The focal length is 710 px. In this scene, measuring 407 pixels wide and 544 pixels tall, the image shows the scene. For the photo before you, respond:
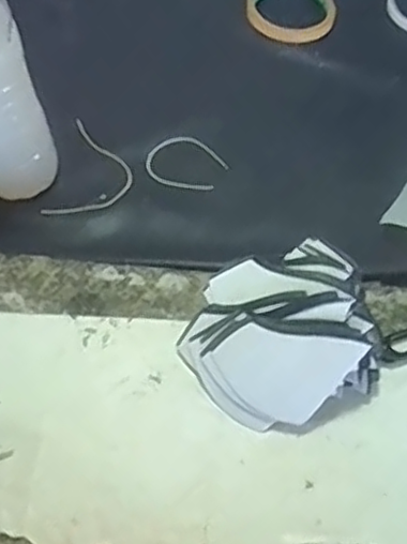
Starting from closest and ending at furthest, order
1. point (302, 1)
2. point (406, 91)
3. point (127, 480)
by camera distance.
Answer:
point (127, 480) < point (406, 91) < point (302, 1)

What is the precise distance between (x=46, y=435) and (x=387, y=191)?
31.7 cm

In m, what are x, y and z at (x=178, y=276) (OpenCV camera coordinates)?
(-0.018, 0.004, 0.509)

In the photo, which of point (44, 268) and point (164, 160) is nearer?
point (44, 268)

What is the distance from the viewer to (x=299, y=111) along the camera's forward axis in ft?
2.06

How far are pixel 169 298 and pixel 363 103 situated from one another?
0.885 ft

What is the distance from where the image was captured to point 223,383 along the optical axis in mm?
447

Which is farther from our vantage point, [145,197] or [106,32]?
[106,32]

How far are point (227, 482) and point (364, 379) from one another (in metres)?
0.11

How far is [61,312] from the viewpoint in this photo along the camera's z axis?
497mm

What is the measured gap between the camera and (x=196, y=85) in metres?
0.66

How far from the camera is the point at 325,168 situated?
0.58 meters

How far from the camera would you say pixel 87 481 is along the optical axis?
0.43m

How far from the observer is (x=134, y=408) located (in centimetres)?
45.5

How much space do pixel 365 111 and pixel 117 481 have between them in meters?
0.38

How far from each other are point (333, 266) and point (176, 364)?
0.403 feet

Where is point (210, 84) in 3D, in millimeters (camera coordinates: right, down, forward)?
(7, -173, 660)

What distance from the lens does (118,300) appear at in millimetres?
500

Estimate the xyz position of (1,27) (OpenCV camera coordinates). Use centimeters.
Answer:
(-13.2, -16.1, 48.3)

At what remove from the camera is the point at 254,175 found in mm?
590

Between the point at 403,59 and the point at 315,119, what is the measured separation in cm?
11.9

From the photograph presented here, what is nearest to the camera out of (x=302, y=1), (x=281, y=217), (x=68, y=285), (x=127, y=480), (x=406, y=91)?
(x=127, y=480)

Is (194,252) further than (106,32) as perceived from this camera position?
No
